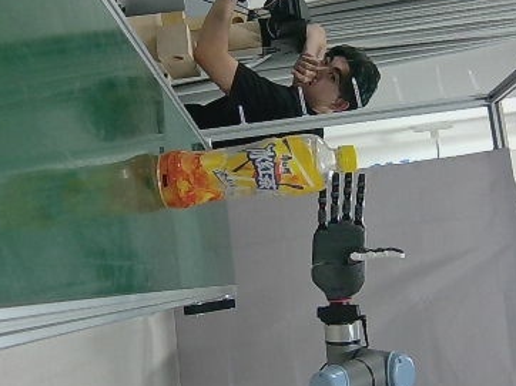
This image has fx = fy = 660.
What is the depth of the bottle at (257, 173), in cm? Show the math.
Real span: about 6.0 cm
Edge pixels: (254, 142), (260, 194)
Span in pixels = sqrt((260 - 254)^2 + (194 - 142)^2) = 52 px
Depth = focal length * real span / span in pixels = 660 * 6.0 / 52 = 76.2 cm
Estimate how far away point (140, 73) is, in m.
0.686
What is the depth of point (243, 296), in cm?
169.8
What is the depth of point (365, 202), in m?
1.719
